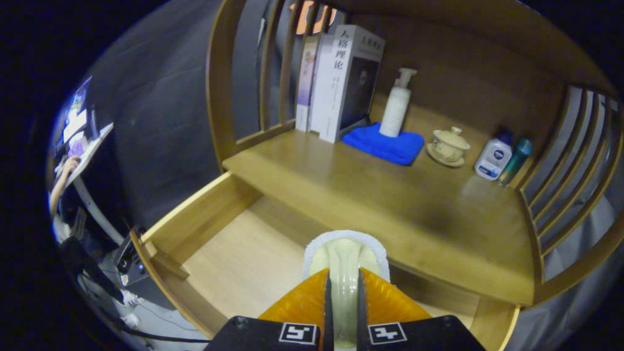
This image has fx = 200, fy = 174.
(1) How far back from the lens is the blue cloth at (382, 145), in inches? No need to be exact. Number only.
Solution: 14
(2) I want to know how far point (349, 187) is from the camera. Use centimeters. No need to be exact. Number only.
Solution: 27
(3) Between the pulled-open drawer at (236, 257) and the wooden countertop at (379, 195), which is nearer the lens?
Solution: wooden countertop
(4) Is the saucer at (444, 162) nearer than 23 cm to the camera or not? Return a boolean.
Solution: False
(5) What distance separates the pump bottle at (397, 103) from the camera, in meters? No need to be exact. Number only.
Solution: 0.36
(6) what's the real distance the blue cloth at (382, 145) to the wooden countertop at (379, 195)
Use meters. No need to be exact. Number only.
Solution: 0.13
